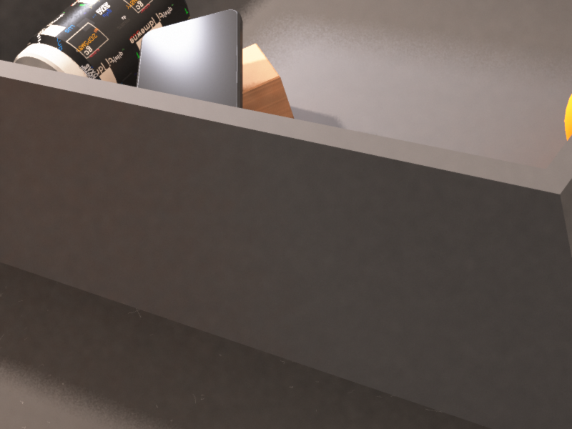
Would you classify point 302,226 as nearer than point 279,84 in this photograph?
Yes

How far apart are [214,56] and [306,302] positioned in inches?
8.61

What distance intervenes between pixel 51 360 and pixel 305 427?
18.0 centimetres

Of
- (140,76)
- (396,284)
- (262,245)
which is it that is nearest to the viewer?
(396,284)

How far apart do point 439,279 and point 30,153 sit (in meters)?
0.270

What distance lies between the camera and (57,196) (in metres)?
0.763

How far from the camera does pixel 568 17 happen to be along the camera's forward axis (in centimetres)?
90.5

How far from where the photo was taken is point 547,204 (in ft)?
1.705

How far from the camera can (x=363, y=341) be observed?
670mm

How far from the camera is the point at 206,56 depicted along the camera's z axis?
83.3cm

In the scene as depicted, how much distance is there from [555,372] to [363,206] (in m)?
0.114

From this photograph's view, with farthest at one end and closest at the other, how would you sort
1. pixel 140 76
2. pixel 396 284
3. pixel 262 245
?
pixel 140 76, pixel 262 245, pixel 396 284

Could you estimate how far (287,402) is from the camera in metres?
0.704

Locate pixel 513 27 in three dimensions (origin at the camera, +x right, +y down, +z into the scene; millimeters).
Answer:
(158, -130, 914)

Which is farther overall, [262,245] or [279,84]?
[279,84]

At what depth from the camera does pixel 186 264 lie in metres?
0.726

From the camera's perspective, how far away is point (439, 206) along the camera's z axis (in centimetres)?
56.1

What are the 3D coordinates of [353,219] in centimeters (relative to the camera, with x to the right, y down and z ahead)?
(3.1, 0.2, 60.4)

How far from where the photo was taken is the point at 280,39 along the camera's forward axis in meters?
0.987

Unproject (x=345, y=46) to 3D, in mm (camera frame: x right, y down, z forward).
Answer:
(43, -122, 954)

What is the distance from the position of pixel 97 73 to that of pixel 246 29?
14.2 centimetres

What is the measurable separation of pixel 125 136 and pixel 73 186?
83mm

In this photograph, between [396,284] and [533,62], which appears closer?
[396,284]
